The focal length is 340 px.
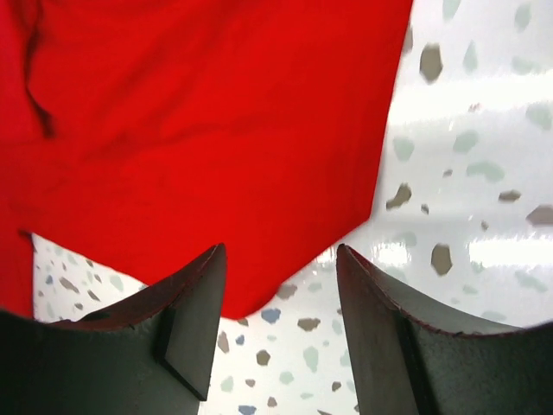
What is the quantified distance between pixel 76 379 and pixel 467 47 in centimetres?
22.5

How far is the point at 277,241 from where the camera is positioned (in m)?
0.258

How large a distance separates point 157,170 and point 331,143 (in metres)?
0.153

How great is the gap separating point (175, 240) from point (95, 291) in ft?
0.444

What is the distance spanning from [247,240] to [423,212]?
131 mm

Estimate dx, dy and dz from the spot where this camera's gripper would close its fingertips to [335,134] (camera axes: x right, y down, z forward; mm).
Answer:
(36, -70, 75)

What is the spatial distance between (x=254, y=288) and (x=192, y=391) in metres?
0.179

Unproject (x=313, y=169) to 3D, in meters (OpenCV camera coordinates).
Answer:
(0.021, -0.030, 0.236)

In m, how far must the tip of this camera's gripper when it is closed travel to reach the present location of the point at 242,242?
0.125

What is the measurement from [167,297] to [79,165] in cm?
29.7

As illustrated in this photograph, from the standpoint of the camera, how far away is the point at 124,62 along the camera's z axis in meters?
0.278

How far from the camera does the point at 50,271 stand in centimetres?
38.3

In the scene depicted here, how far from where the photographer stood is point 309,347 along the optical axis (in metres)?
0.266

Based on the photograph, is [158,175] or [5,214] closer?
[158,175]

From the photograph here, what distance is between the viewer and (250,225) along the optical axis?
0.264 m

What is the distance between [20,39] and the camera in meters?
0.304

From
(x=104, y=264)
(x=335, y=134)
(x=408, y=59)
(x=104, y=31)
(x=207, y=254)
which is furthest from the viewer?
(x=104, y=264)

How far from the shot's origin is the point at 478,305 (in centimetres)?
21.1

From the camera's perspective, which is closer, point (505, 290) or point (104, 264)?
point (505, 290)

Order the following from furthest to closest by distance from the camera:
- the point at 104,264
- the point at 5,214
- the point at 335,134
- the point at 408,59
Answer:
the point at 5,214
the point at 104,264
the point at 335,134
the point at 408,59

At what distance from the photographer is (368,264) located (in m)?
0.119

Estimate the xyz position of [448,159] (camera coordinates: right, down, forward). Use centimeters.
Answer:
(9.9, -3.2, 20.2)

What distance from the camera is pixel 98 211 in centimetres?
32.9

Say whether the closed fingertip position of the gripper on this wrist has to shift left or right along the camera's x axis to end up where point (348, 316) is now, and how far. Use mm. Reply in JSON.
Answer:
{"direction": "right", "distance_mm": 25}

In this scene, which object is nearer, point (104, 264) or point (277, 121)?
point (277, 121)

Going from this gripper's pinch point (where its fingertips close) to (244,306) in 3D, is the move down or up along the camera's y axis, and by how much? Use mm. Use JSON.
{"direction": "down", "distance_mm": 59}

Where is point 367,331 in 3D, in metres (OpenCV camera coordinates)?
(0.024, 0.034, 0.096)
